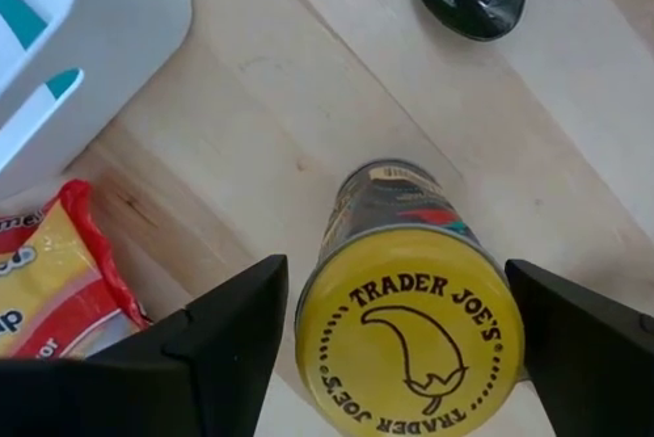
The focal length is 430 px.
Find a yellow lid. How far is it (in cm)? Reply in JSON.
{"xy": [409, 339], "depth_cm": 8.3}
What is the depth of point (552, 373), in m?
0.082
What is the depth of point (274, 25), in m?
0.172
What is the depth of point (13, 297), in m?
0.170
